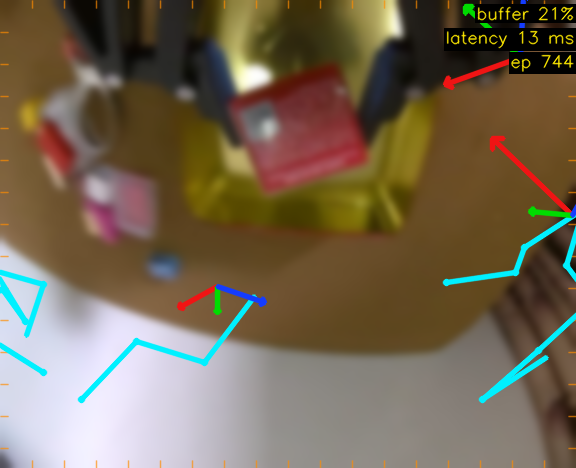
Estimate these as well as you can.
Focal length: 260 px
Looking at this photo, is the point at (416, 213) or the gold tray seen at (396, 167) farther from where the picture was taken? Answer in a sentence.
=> The point at (416, 213) is deeper.
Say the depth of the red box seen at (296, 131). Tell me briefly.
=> Depth: 97 mm.
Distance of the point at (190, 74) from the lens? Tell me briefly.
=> Somewhere near 70 mm.
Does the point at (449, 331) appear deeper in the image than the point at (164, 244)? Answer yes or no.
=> yes
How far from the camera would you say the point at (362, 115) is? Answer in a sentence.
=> I'd estimate 97 mm.
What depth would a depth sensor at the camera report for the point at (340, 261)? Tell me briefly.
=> Approximately 313 mm.
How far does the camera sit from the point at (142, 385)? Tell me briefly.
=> Approximately 312 mm.
